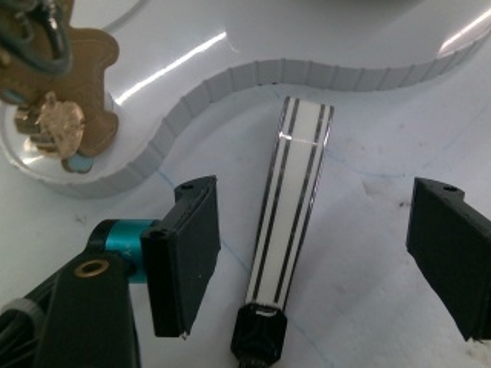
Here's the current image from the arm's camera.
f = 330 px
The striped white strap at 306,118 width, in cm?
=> About 1.5 centimetres, judging by the image.
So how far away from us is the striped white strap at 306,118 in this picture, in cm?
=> Depth: 11.3 centimetres.
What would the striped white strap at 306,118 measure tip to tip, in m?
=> Probably 0.069 metres.
